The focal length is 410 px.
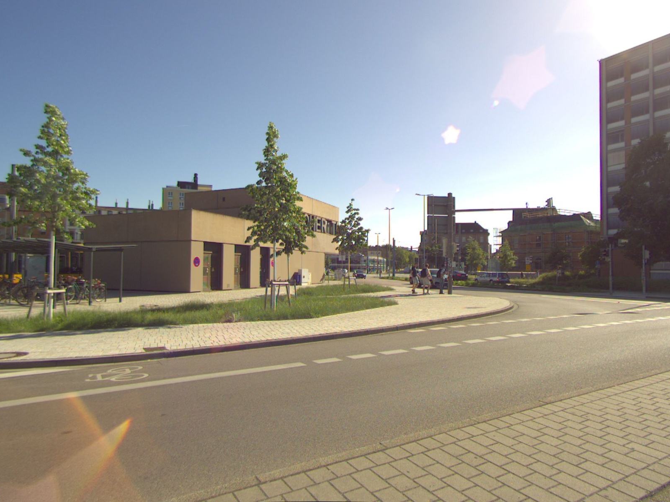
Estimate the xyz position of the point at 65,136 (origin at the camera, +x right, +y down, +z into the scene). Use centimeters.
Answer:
(-772, -316, 1157)

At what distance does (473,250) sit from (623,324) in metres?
69.3

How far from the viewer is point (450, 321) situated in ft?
35.9

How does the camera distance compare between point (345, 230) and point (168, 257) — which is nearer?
point (168, 257)

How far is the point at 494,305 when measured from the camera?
15.1 metres

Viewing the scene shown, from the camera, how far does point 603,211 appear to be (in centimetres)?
7469

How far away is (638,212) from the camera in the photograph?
47.2m

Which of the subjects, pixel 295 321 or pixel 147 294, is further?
pixel 147 294

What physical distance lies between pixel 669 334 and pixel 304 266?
28.0m

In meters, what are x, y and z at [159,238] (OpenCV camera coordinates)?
(-10.28, -0.70, 23.82)

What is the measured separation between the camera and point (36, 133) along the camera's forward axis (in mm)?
10921

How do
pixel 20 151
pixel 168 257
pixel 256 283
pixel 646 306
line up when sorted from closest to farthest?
pixel 20 151 → pixel 646 306 → pixel 168 257 → pixel 256 283

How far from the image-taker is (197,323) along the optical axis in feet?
34.6

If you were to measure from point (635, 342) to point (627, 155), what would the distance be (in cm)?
4859

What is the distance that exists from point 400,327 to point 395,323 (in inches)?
13.1

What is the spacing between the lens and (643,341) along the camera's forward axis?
803 cm

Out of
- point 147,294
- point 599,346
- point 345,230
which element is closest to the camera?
point 599,346

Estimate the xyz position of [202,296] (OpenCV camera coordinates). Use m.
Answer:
(-6.52, 2.17, 20.03)

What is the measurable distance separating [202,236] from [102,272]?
291 inches

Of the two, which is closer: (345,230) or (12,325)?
(12,325)

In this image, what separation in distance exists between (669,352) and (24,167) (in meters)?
15.0

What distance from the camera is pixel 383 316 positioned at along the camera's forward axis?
11.5m

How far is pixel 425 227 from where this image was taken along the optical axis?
26657 mm
